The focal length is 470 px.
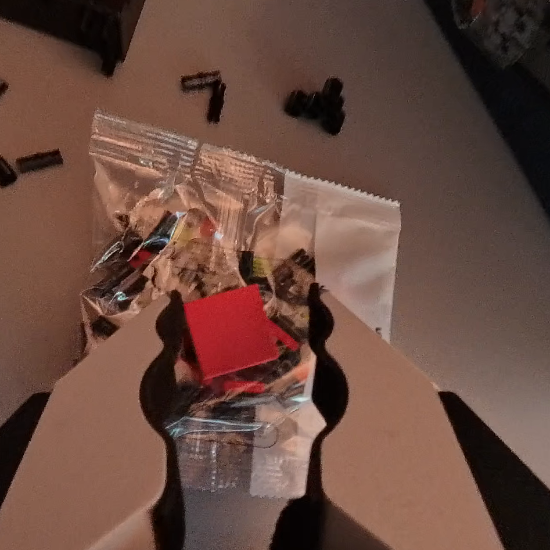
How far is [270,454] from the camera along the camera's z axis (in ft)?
0.539

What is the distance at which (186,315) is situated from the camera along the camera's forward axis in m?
0.142

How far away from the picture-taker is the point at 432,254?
0.701 ft

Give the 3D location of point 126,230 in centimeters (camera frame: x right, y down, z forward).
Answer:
(-5.4, -1.4, 16.7)

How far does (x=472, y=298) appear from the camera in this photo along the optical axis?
0.213 metres

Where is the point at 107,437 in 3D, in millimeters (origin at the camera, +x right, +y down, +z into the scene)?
(-30, 29, 77)

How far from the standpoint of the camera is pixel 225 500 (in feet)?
0.534

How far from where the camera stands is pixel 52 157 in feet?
0.586

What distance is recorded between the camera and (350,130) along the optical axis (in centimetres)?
22.1

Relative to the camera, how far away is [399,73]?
23.5 cm

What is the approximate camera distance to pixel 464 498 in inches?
2.75
